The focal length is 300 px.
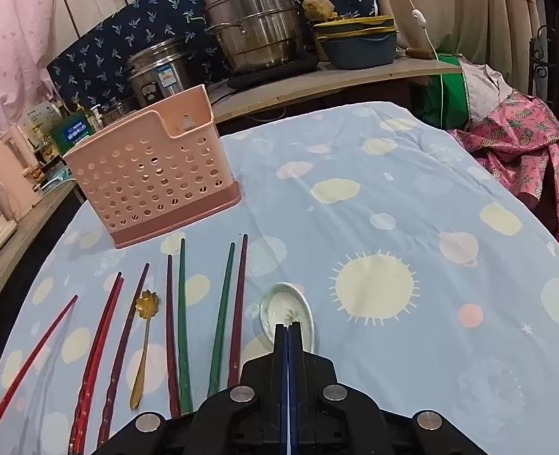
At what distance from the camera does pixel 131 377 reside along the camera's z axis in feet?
0.676

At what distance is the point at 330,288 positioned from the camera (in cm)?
22.4

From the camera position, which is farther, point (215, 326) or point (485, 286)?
point (215, 326)

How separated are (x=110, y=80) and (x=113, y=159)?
3.746 ft

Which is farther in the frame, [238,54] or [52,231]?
[238,54]

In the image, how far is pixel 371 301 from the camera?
0.672 ft

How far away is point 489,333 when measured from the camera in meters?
0.156

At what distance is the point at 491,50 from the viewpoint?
856mm

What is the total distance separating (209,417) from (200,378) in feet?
0.489

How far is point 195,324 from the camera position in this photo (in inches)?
9.19

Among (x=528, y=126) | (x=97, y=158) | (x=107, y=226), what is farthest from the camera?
(x=528, y=126)

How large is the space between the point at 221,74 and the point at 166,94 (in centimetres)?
36.6

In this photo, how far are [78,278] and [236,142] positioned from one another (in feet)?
1.143

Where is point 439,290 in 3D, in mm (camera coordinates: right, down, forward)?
(116, 44, 195)

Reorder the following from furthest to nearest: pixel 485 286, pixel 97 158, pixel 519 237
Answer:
pixel 97 158, pixel 519 237, pixel 485 286

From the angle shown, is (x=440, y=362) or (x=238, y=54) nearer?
(x=440, y=362)

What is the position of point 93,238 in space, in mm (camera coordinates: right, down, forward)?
(-291, 10, 407)

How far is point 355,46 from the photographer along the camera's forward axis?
0.674 m

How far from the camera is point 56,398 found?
199 mm

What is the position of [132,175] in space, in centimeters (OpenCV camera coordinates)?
(-16.7, -6.3, 31.3)

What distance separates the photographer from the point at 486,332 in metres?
0.157

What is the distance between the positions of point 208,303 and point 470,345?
0.206 m

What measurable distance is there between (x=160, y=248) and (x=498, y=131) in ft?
2.864
